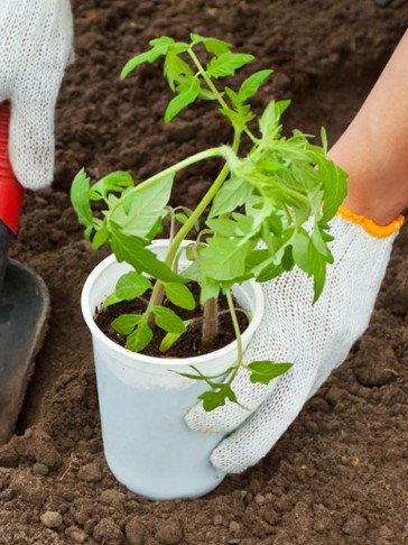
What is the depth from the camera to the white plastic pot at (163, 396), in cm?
93.8
